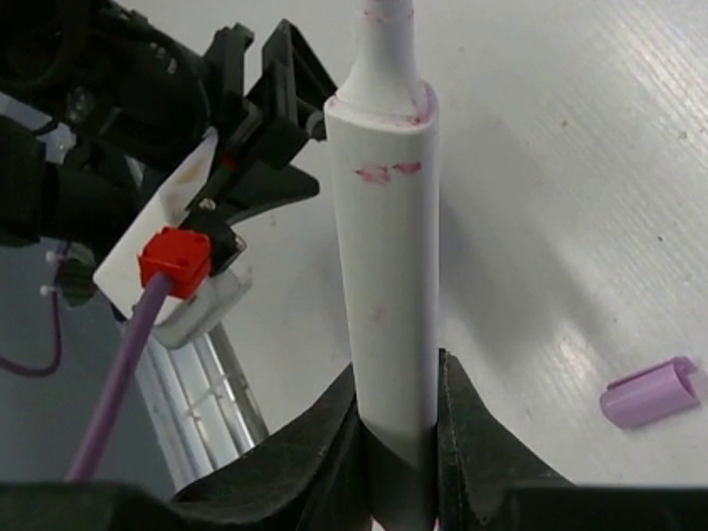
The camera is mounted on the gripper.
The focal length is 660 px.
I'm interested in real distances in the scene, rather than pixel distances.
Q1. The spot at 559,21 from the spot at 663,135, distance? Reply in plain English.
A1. ~9.3 centimeters

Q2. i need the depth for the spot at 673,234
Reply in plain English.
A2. Somewhere near 30.3 centimeters.

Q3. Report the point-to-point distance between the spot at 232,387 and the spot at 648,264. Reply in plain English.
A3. Just about 30.5 centimeters.

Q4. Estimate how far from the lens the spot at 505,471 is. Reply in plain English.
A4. About 8.1 centimeters from the camera.

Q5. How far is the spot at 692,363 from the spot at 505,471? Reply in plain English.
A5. ~25.1 centimeters

